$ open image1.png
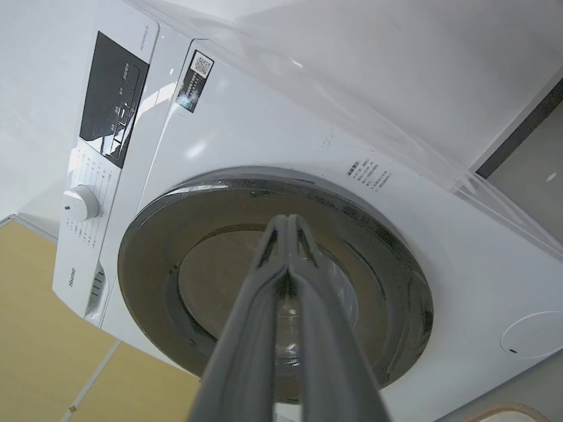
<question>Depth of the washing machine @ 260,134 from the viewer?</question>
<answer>Around 34.7 centimeters.</answer>
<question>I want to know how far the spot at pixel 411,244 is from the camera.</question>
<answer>About 39.3 centimeters.</answer>
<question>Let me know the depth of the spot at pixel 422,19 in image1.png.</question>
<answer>I'd say 66.9 centimeters.</answer>
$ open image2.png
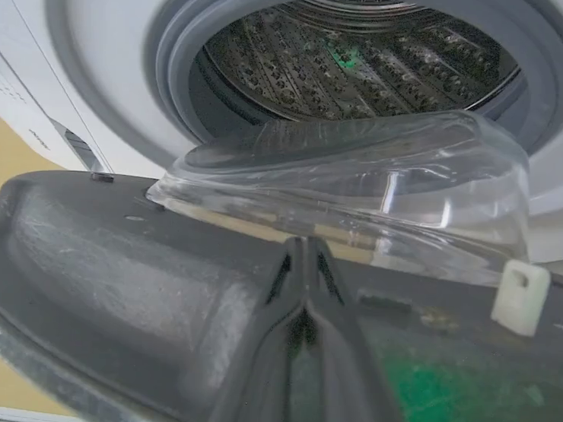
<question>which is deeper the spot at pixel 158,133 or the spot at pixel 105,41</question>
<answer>The spot at pixel 158,133.</answer>
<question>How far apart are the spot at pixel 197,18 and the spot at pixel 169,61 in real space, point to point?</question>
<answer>roughly 4.7 centimeters</answer>
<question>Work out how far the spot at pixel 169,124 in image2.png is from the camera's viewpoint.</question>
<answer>The spot at pixel 169,124 in image2.png sits about 33.9 centimeters away.</answer>
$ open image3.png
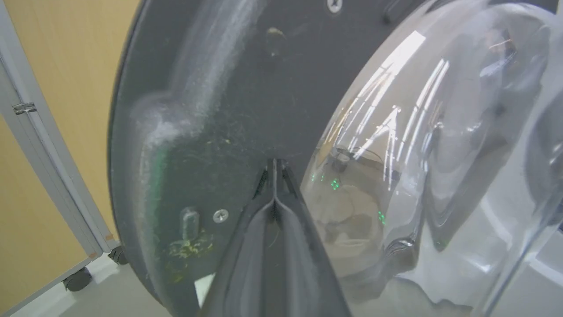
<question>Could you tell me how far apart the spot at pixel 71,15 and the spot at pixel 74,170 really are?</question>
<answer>I get 37.5 centimeters.</answer>
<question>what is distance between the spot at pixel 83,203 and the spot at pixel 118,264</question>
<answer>Straight line: 23.9 centimeters.</answer>
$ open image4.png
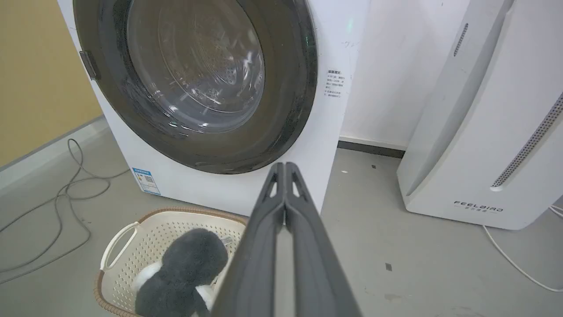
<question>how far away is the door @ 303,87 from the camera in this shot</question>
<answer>It's about 35.6 centimeters away.</answer>
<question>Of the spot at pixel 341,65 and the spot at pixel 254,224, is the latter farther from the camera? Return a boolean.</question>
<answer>false</answer>
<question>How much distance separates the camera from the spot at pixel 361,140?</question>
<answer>It's 98.2 centimeters away.</answer>
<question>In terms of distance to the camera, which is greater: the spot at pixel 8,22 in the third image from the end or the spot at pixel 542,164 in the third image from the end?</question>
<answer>The spot at pixel 542,164 in the third image from the end, by depth.</answer>
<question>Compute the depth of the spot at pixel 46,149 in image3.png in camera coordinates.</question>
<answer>It's roughly 49.4 centimeters from the lens.</answer>
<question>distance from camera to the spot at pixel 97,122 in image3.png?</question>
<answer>The camera is 54.3 centimeters from the spot at pixel 97,122 in image3.png.</answer>
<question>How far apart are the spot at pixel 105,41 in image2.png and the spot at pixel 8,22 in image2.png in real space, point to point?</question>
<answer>Roughly 6.6 centimeters in a straight line.</answer>
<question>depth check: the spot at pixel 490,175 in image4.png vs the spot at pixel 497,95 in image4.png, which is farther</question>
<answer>I'd go with the spot at pixel 490,175 in image4.png.</answer>
